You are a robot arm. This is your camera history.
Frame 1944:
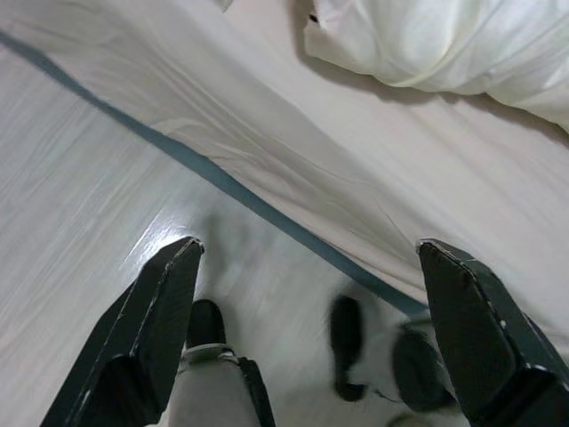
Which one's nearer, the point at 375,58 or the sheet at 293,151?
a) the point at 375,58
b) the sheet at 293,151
a) the point at 375,58

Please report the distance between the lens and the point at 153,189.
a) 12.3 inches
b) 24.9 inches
b) 24.9 inches

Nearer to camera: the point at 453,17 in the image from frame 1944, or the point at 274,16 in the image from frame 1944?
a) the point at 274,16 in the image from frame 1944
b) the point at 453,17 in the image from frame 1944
b) the point at 453,17 in the image from frame 1944

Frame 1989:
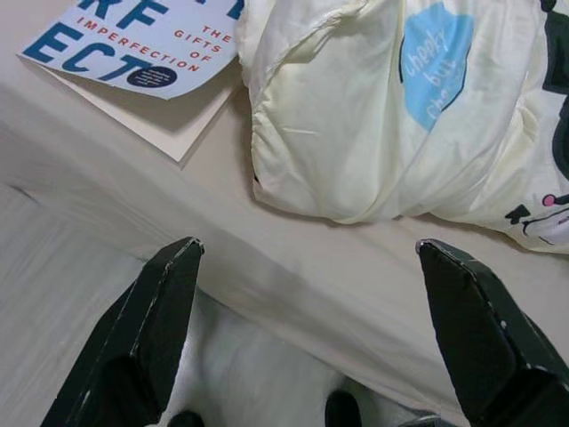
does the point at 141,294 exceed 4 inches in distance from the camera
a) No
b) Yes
a) No

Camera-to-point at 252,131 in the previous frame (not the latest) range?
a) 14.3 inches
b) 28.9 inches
a) 14.3 inches

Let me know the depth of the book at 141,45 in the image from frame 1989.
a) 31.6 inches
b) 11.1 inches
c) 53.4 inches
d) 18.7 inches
b) 11.1 inches

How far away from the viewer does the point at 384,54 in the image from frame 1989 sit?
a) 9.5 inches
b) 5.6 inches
a) 9.5 inches

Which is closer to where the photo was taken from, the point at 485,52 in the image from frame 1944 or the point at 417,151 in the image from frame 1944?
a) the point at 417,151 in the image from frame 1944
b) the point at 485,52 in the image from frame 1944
b) the point at 485,52 in the image from frame 1944

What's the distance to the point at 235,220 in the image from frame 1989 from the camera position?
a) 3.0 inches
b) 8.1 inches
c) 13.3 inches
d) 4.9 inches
c) 13.3 inches

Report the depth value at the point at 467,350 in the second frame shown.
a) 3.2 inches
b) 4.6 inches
a) 3.2 inches

